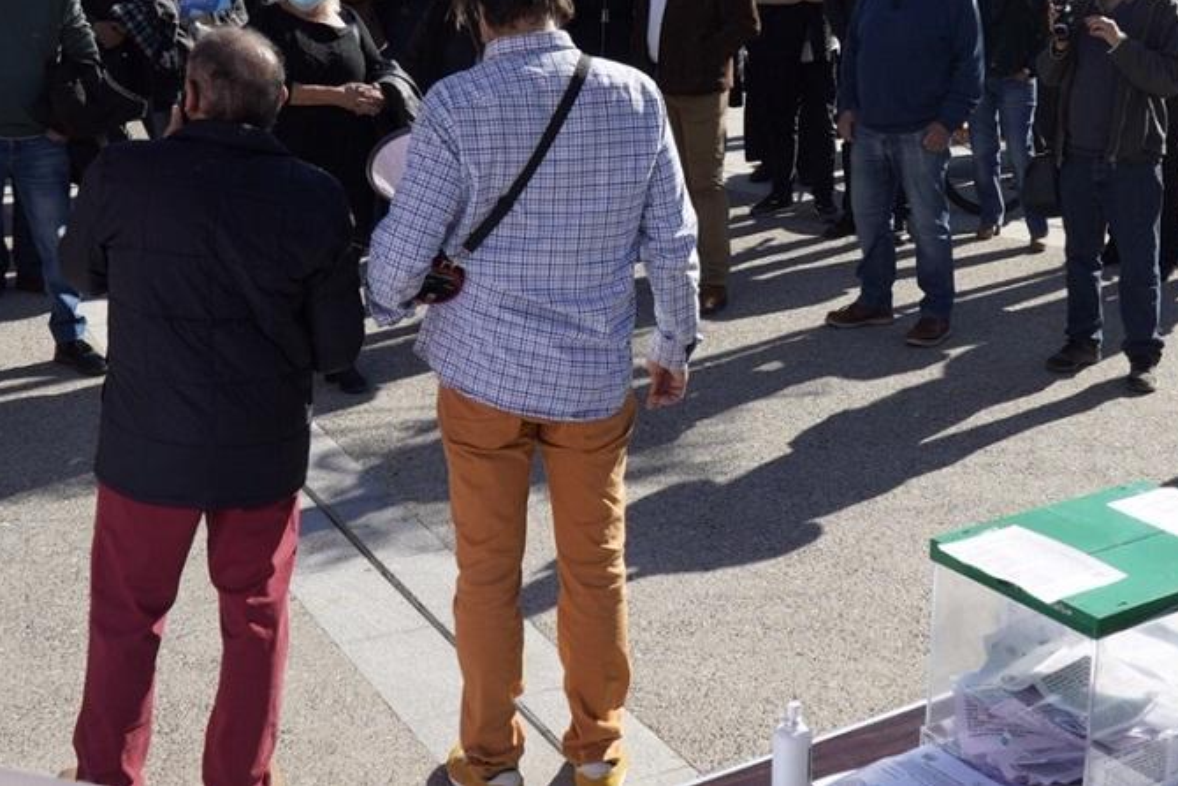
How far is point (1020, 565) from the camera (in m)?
3.193
